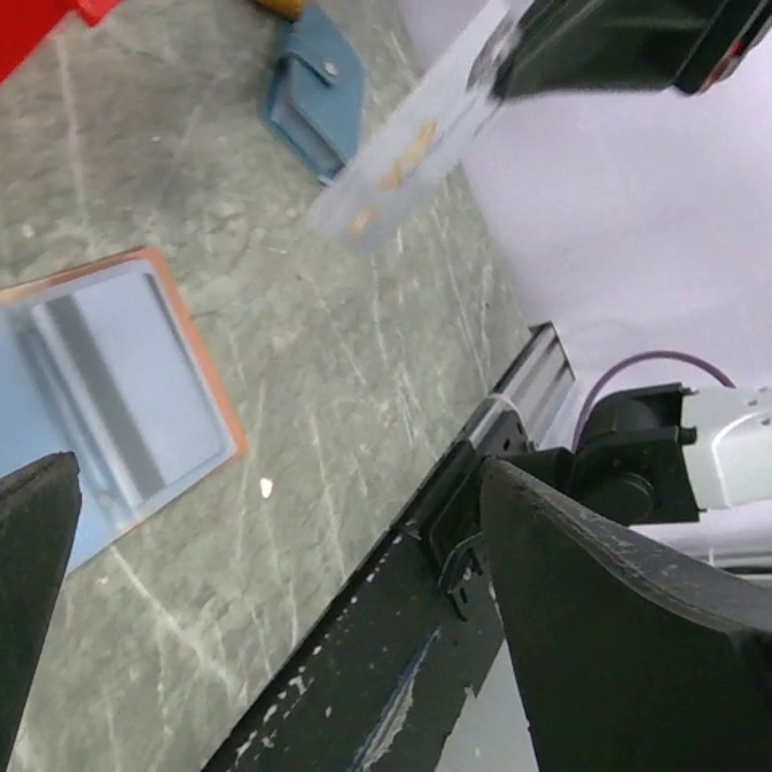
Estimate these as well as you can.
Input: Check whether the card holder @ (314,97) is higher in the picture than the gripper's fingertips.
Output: yes
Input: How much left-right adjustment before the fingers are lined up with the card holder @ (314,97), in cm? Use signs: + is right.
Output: +0.8
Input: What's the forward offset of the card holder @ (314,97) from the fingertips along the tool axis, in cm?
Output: 32.4
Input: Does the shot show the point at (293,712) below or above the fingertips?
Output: below
